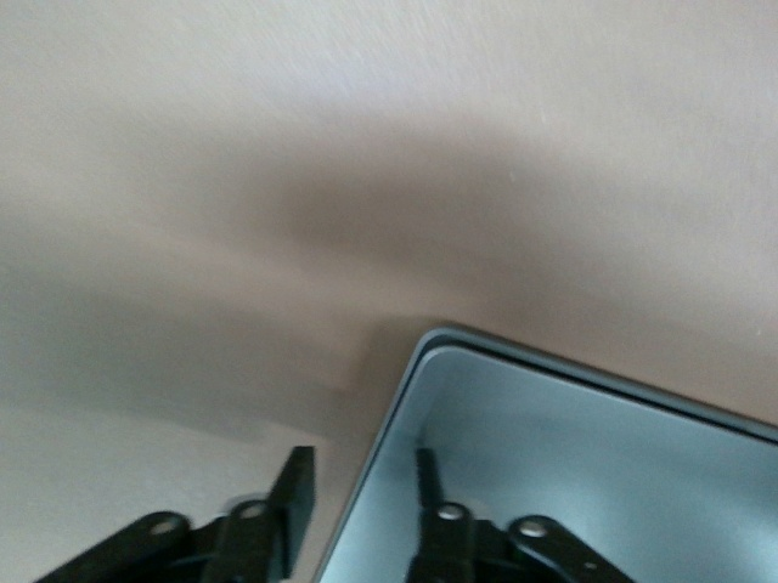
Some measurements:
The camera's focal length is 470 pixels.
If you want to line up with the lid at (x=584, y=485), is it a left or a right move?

right

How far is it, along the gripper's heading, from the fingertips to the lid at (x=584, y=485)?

roughly 1.5 cm

